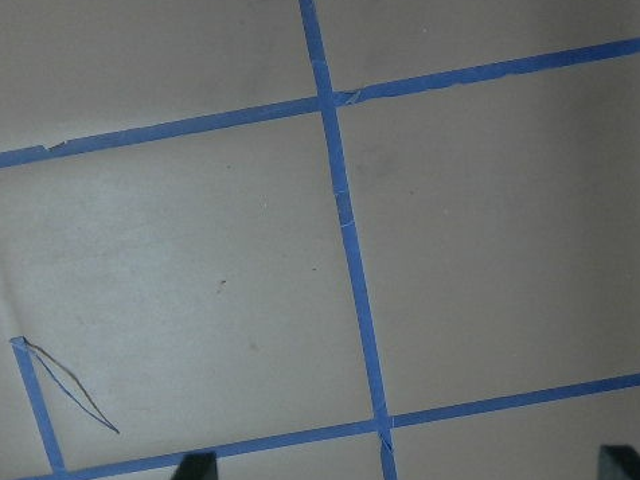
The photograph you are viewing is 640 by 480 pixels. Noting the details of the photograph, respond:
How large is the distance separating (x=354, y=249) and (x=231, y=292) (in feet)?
0.30

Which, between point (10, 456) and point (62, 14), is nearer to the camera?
point (62, 14)

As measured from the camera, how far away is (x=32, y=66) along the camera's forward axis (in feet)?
1.37

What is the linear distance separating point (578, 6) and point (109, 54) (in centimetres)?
30.6

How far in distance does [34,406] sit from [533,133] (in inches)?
16.09

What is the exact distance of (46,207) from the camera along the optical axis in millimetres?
439

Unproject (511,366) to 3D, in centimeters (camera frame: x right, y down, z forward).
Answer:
(14.2, 9.4, 45.7)

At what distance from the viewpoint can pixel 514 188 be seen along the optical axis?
426mm

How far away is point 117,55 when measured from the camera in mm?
414

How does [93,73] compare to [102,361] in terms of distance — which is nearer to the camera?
[93,73]

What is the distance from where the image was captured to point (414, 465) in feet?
1.57

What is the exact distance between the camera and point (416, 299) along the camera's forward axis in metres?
0.45

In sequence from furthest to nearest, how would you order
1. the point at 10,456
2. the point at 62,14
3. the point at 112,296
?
the point at 10,456 > the point at 112,296 > the point at 62,14

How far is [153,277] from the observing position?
0.45 m

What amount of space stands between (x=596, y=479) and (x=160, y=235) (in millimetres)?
380

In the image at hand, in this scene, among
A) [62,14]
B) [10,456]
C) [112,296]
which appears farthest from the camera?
[10,456]

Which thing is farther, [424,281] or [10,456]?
[10,456]

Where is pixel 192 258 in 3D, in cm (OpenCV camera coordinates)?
(-8.9, 1.3, 44.5)

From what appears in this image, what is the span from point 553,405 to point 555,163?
0.602 ft

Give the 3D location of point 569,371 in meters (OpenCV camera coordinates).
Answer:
(0.186, 0.099, 0.457)

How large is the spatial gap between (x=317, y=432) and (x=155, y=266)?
0.565ft

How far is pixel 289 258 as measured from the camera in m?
0.44

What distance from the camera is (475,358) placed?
457 millimetres
